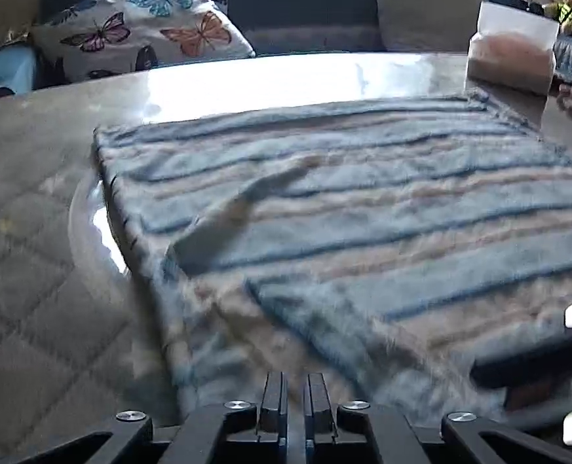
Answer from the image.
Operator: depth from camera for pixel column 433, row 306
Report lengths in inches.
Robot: 9.5 in or so.
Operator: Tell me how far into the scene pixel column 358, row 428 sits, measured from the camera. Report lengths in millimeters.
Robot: I'd say 103 mm.
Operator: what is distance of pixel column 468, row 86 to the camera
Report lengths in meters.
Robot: It's roughly 0.592 m from the lens.
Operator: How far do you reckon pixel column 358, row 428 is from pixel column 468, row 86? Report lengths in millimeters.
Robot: My estimate is 587 mm.
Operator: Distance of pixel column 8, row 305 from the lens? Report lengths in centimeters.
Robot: Looks like 23.7 cm.
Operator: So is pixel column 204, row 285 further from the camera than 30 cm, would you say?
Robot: No.
